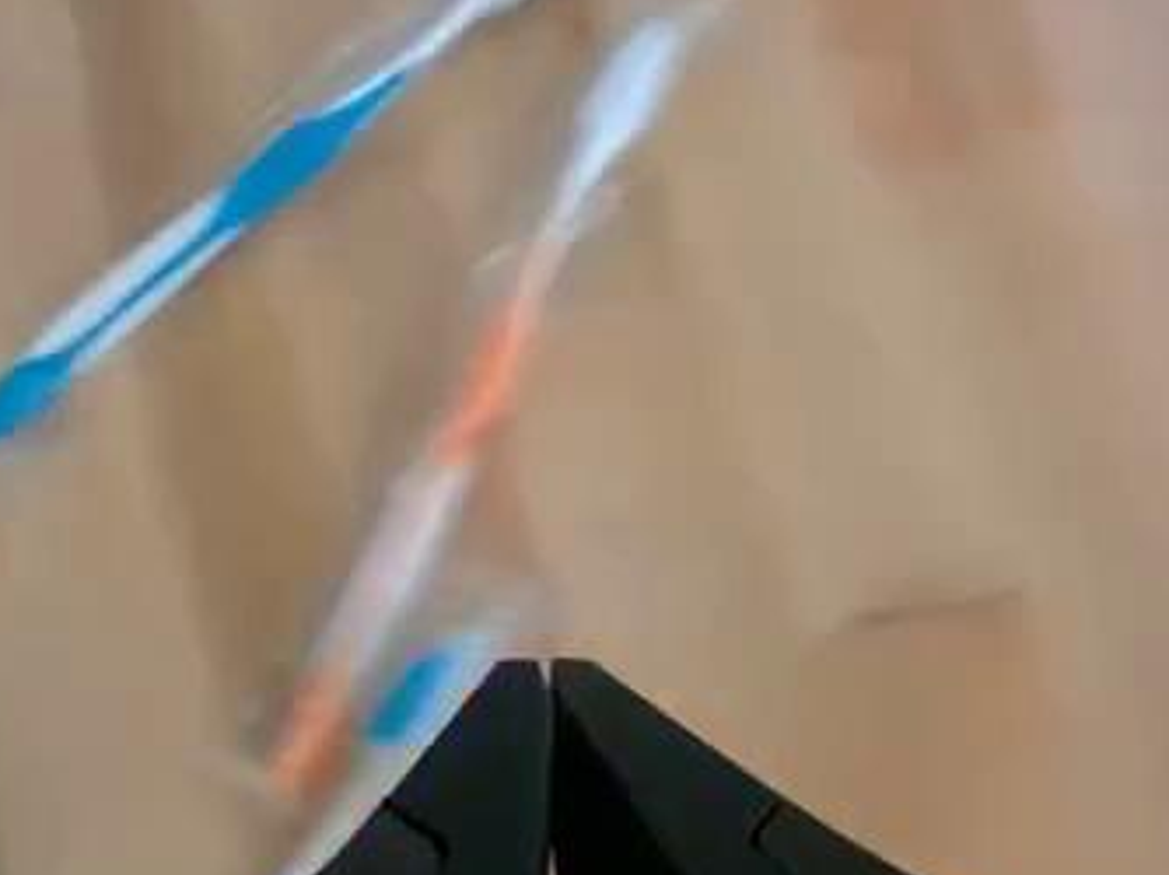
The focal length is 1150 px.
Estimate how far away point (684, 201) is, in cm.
24.8
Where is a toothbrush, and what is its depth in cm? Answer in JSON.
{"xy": [628, 92], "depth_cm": 25.2}
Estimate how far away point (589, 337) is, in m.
0.245
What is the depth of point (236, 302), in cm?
25.8
